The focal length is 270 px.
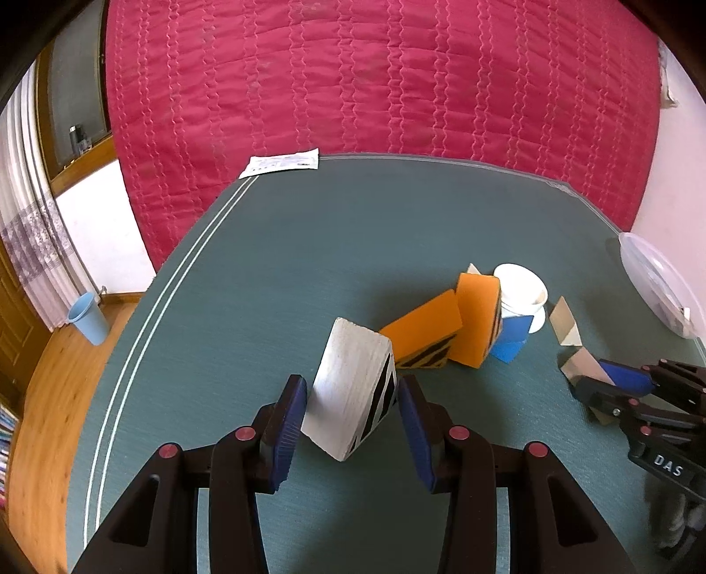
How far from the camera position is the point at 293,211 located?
0.32 metres

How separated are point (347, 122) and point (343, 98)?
57 mm

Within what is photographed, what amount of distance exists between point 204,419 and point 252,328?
7.6 centimetres

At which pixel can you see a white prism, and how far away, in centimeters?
[351,389], 11.0 centimeters

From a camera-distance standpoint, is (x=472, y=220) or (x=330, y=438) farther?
(x=472, y=220)

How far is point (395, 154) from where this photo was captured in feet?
1.62

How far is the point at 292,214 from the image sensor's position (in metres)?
0.31

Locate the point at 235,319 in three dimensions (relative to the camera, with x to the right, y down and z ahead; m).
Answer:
(-0.092, 0.007, 0.196)

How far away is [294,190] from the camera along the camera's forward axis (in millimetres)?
363

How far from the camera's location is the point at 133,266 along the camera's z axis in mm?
852

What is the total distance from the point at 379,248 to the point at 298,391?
183 millimetres

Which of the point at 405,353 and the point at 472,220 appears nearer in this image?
the point at 405,353

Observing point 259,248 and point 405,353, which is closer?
point 405,353

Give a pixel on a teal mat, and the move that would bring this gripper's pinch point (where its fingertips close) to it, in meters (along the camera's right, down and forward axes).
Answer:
[265,274], offset (-0.080, -0.067, 0.101)

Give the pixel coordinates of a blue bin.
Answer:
(89, 318)

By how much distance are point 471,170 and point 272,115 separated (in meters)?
0.43

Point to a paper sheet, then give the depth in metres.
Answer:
(283, 162), 0.447 metres

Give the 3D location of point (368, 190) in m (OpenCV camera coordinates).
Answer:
(0.018, -0.167, 0.355)

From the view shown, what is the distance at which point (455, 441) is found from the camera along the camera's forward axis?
0.07 m

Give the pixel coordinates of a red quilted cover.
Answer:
(375, 75)

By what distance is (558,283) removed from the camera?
0.733ft

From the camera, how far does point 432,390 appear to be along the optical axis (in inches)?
6.11
